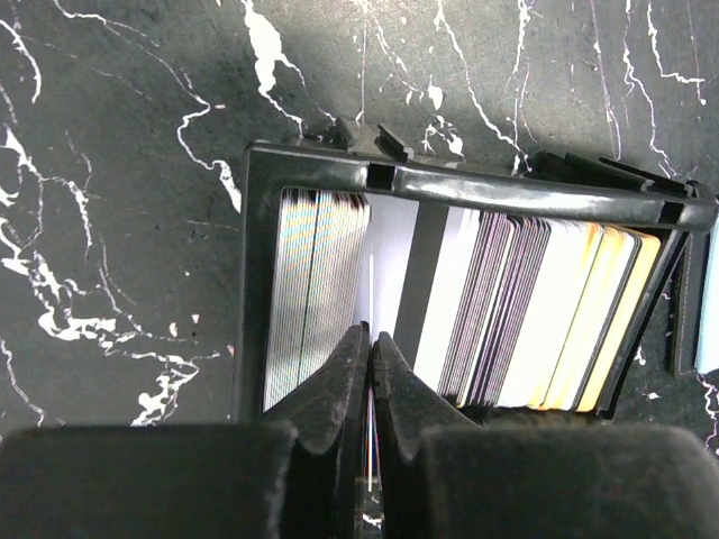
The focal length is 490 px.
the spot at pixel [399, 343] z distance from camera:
0.187 meters.
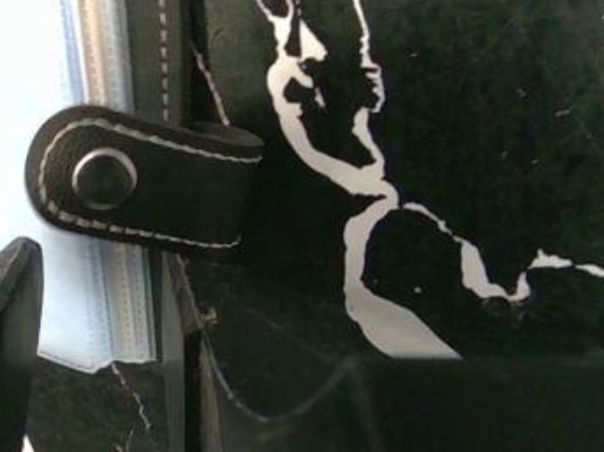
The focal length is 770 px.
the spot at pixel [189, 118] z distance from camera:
0.138 meters.
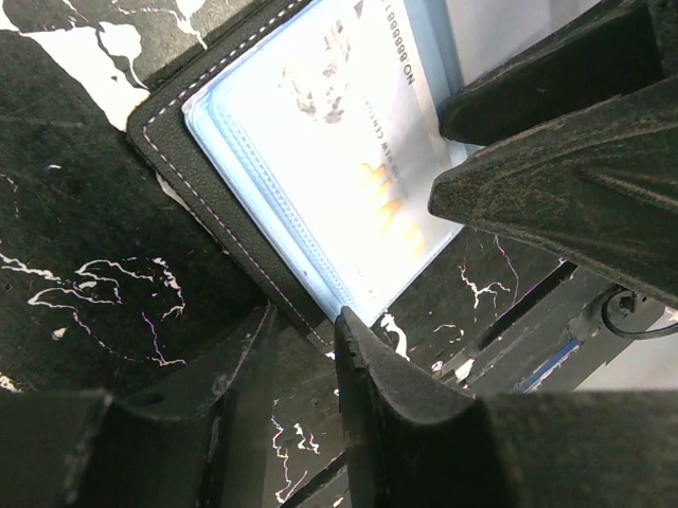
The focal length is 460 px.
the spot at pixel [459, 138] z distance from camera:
0.144 meters.
